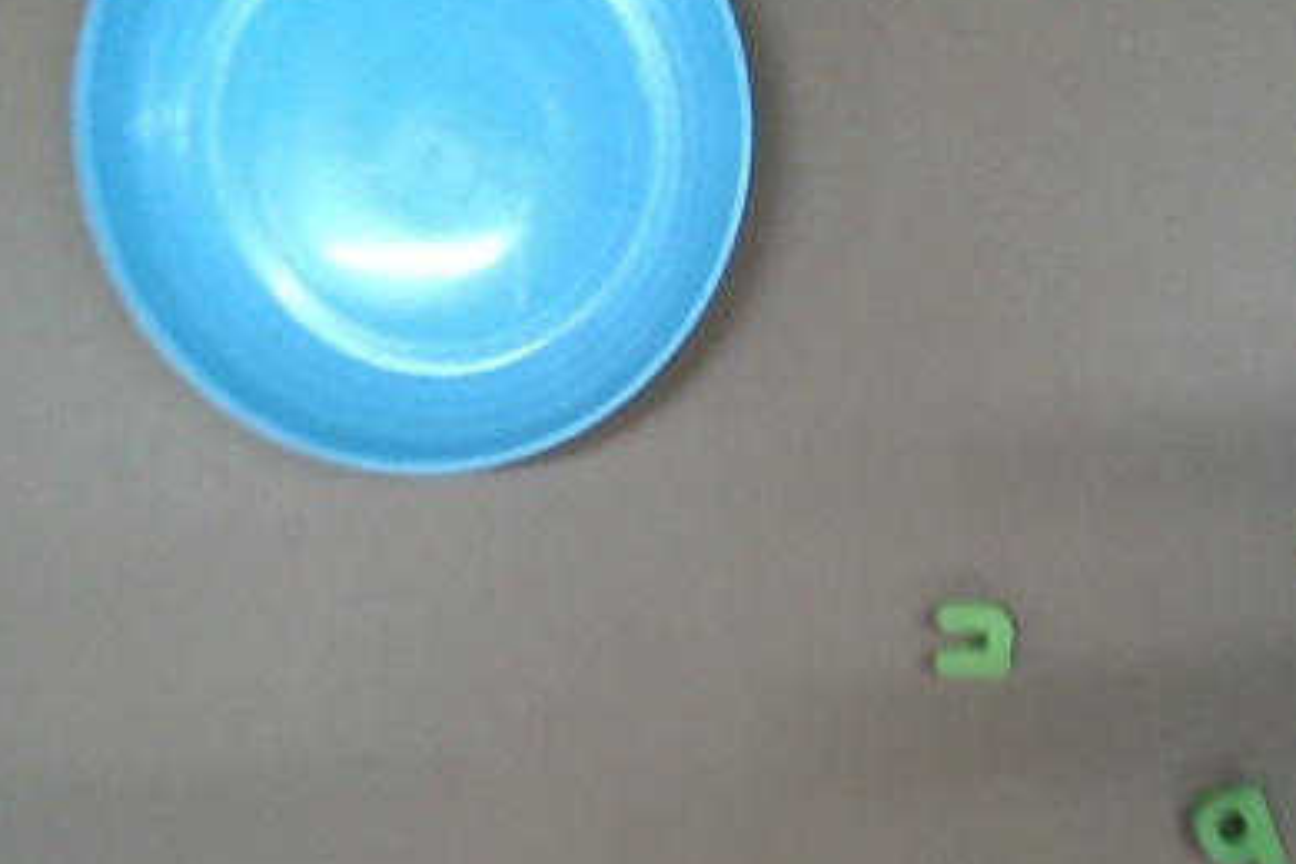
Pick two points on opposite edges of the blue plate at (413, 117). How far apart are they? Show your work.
True span ~ 19.9 cm
Edge pixels: (73, 75), (751, 165)
Span in pixels = sqrt((751 - 73)**2 + (165 - 75)**2) = 684 px
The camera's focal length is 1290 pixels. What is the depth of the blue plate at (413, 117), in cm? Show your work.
Distance = focal length * true span / span in pixels = 1290 * 19.9 / 684 = 37.5 cm
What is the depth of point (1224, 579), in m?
0.42
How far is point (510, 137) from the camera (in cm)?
39.6
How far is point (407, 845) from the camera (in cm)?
43.3
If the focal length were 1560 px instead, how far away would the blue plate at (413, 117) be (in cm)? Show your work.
Distance = focal length * true span / span in pixels = 1560 * 19.9 / 684 = 45.4 cm
